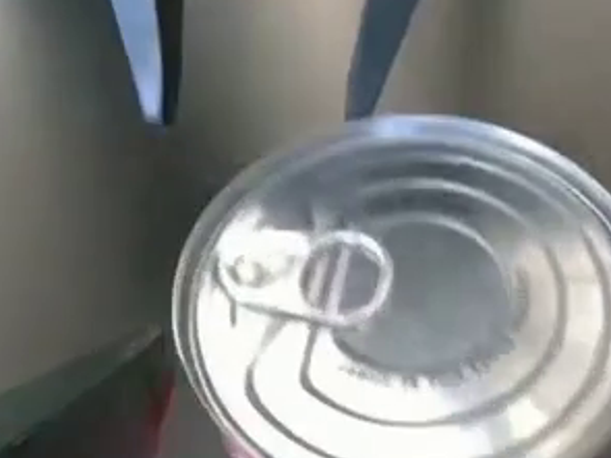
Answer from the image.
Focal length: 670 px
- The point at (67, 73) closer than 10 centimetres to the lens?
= no
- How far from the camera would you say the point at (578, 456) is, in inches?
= 3.5
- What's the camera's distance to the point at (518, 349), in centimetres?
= 10.0
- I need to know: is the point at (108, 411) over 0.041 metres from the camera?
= yes
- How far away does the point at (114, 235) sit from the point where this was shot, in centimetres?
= 18.1
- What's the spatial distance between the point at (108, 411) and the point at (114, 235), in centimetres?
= 9.9
